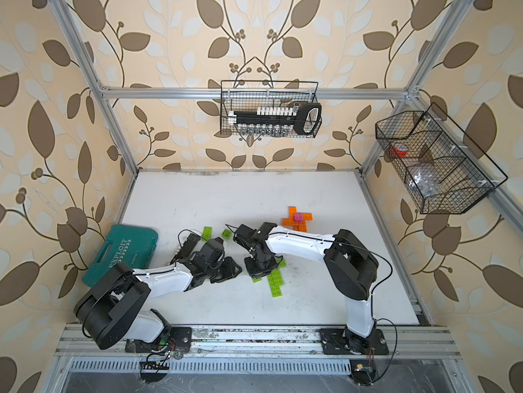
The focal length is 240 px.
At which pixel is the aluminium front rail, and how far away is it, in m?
(91, 341), 0.764 m
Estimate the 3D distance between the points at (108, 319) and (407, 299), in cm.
93.0
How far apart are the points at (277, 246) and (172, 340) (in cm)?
45.6
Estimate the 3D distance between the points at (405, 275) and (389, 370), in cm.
37.3
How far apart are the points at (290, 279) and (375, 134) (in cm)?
62.1
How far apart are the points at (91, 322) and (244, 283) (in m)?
0.54
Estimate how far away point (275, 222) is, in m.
0.68
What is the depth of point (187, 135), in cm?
109.7
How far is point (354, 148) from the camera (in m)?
1.16
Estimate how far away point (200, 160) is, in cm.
122.1
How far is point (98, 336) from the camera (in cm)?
42.1
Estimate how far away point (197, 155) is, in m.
1.19
